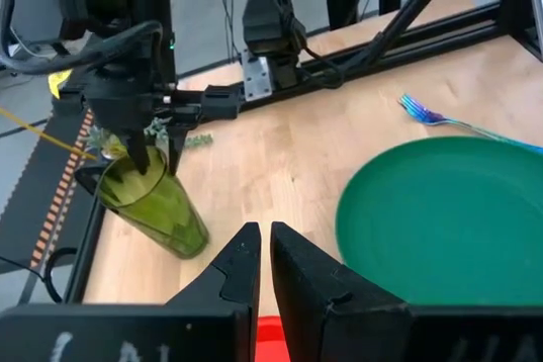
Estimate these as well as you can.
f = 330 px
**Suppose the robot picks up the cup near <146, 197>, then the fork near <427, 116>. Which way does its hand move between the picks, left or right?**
Right.

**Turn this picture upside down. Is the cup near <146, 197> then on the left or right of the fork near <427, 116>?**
Right.

